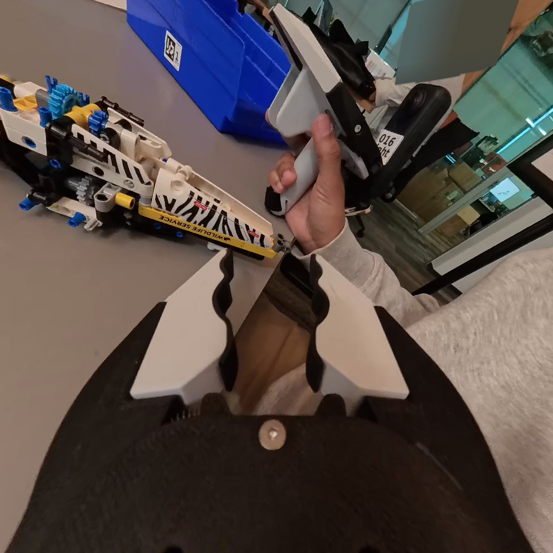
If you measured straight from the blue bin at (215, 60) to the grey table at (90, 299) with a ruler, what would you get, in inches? 12.7 inches
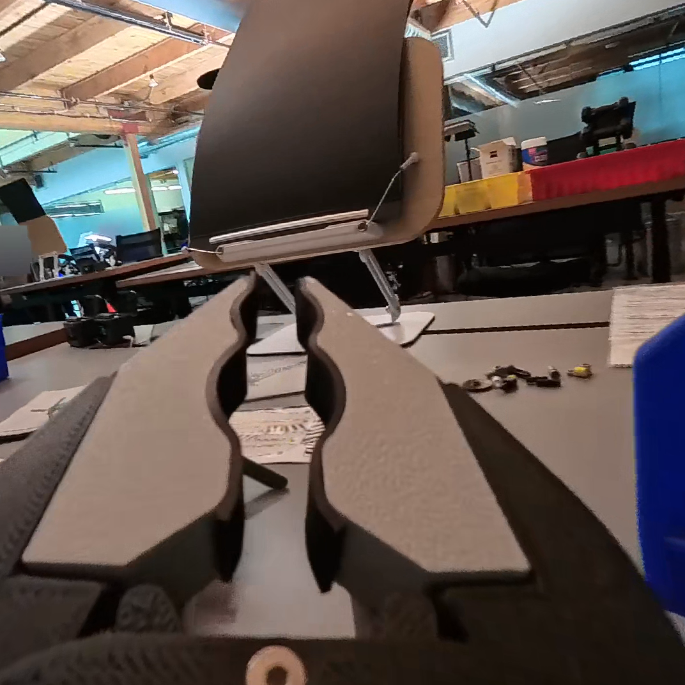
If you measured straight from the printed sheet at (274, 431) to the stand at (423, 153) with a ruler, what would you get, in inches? 12.9 inches
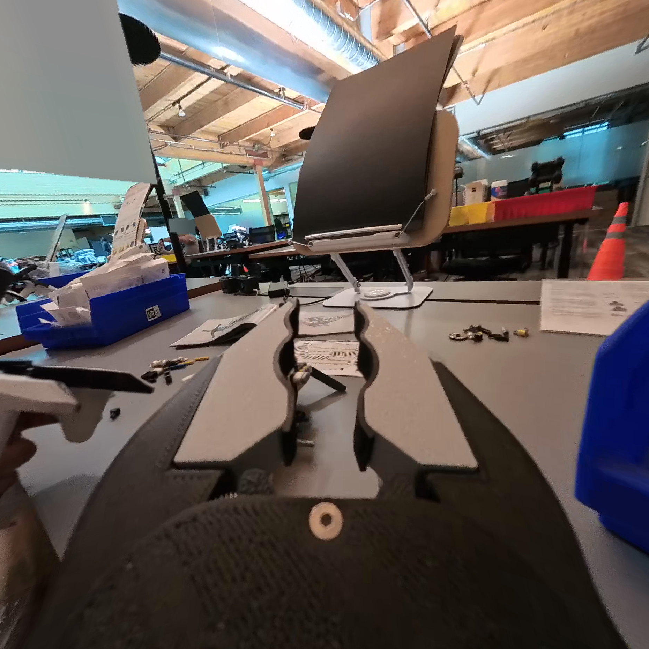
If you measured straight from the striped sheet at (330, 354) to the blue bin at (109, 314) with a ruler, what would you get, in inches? 19.6 inches
